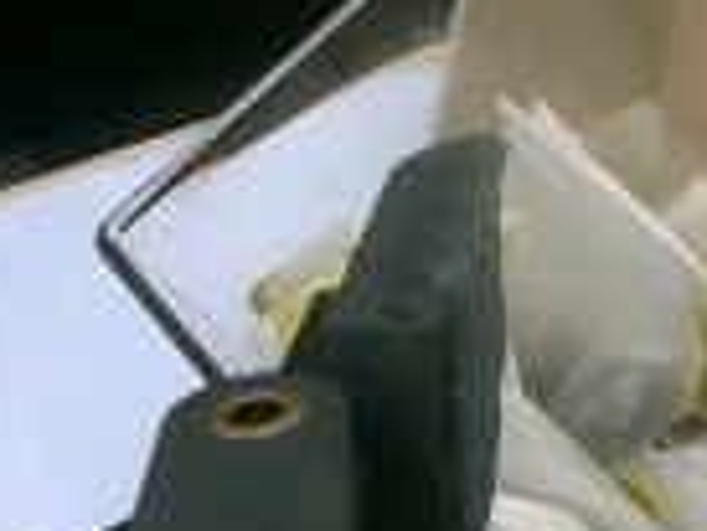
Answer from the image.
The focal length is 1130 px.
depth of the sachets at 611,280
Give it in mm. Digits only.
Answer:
150
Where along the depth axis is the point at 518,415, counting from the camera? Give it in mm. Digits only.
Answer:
157
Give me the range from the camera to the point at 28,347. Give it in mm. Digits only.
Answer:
460
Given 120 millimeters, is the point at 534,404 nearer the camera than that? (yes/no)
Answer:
no
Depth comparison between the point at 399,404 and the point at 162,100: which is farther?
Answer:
point at 162,100
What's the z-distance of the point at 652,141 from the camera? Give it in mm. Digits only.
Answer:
221
